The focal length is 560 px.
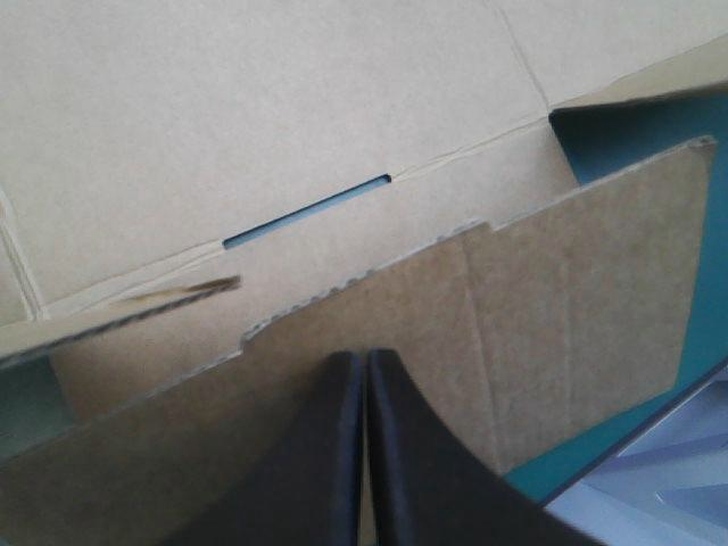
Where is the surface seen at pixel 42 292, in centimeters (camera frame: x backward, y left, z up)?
(-17.2, 9.6, -1.5)

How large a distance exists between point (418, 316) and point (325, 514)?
6.5cm

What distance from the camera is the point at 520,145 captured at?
0.197 metres

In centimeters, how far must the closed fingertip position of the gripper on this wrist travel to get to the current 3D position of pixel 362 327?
1.4

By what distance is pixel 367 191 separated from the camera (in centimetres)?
18.8

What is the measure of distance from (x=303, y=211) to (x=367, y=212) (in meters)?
0.022

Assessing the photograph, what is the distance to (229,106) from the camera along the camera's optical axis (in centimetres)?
18.6

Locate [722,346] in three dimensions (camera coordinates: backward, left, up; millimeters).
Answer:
(-197, -126, -35)

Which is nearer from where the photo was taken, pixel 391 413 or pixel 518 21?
pixel 391 413

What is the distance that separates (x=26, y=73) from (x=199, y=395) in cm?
13.1

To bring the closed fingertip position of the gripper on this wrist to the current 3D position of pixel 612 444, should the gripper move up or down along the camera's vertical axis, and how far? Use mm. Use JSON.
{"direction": "down", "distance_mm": 35}

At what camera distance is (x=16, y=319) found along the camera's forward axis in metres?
0.171

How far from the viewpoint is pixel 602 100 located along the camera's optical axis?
189 millimetres

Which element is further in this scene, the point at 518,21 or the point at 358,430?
the point at 518,21

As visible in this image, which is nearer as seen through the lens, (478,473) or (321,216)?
(478,473)

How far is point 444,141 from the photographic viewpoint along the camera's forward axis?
193mm

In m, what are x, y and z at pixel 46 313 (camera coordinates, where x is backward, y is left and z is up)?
(-0.172, 0.095, -0.021)

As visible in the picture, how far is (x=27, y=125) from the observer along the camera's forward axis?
6.98 inches

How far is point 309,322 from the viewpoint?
11.4cm

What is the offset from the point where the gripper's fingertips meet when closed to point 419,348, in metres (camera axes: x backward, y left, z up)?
(-0.009, -0.012, 0.008)

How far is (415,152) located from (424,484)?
0.448 ft

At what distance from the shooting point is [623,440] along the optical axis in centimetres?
18.9

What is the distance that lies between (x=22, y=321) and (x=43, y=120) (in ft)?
0.206

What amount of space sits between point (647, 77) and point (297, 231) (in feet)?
0.420

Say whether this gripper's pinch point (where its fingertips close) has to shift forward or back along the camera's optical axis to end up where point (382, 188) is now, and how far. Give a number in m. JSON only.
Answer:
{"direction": "forward", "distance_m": 0.069}
